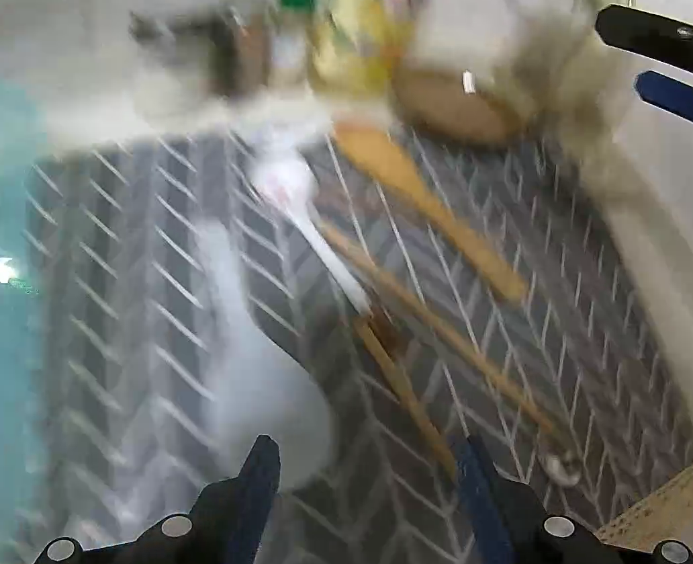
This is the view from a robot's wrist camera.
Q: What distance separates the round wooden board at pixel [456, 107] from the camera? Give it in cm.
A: 41.2 cm
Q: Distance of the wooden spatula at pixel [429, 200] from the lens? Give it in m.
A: 0.310 m
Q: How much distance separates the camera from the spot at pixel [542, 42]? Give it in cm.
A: 40.2 cm
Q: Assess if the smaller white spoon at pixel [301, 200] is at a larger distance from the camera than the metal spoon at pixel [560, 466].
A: yes
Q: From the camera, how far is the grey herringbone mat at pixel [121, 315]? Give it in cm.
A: 21.9 cm
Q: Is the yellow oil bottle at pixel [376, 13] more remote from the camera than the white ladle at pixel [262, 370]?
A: yes
